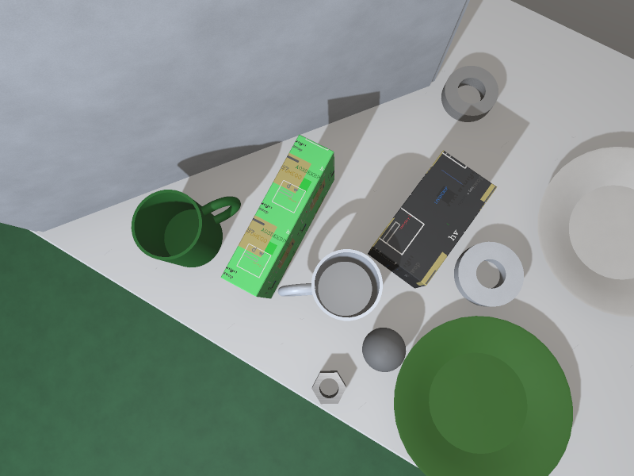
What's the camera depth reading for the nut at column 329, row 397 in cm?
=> Depth: 50 cm.
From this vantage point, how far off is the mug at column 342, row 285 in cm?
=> The camera is 53 cm from the mug at column 342, row 285.
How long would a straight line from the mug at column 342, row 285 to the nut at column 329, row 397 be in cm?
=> I'd say 12 cm.
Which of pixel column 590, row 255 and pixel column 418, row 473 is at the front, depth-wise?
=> The closer one is pixel column 590, row 255.
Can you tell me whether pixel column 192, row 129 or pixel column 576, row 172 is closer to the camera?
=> Looks like pixel column 192, row 129.
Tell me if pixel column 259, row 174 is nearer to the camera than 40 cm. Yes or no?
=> no
